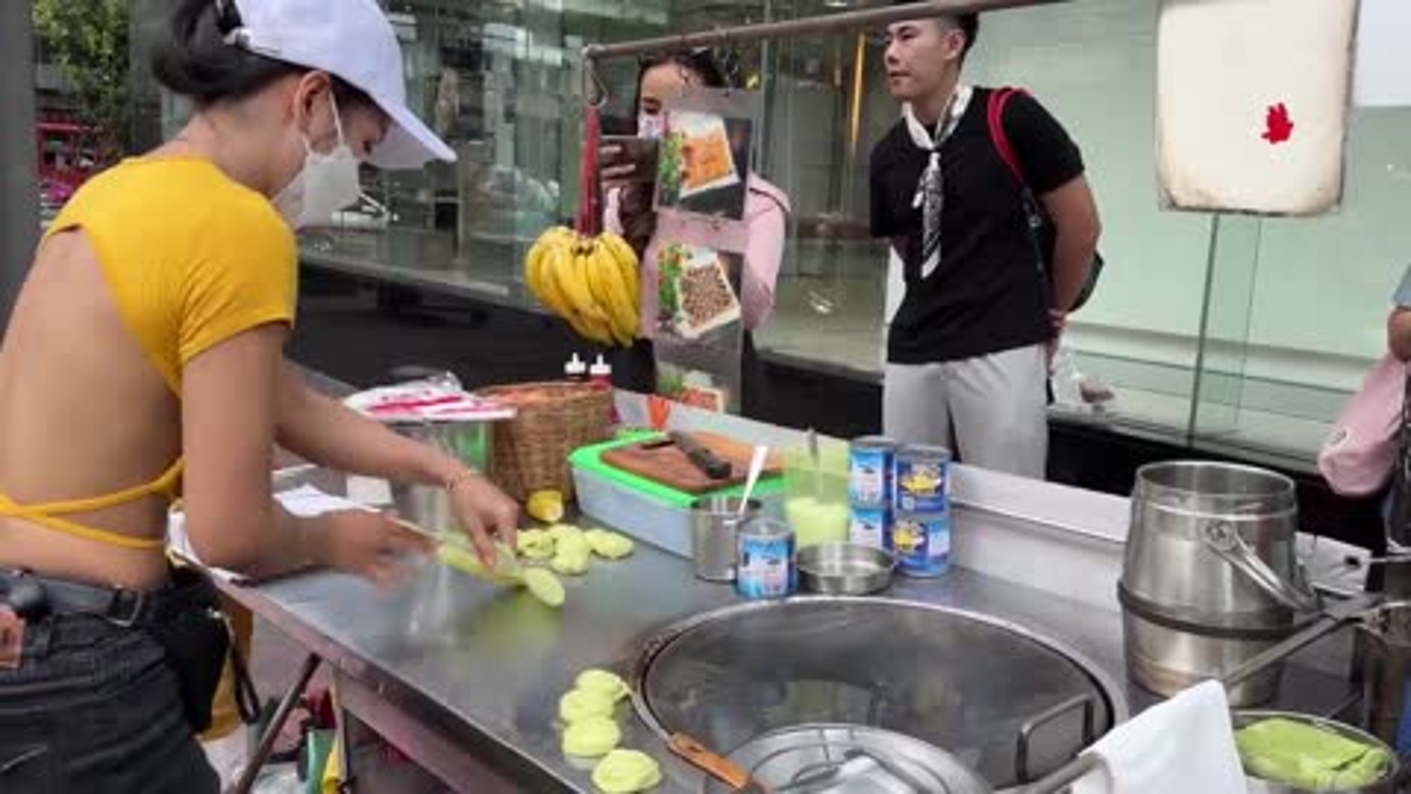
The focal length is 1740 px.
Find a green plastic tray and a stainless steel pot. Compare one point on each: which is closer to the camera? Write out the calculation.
Green plastic tray: at (654, 486), depth ≈ 229.5 cm
Stainless steel pot: at (1212, 574), depth ≈ 177.5 cm
Compare the depths: 177.5 < 229.5
Closer to the camera: stainless steel pot
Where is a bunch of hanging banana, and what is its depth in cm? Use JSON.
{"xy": [586, 283], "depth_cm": 263.2}
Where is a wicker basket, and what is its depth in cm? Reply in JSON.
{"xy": [545, 433], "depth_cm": 244.3}
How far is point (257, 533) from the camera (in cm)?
178.9
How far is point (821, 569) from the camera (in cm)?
214.5
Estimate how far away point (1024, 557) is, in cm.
215.3
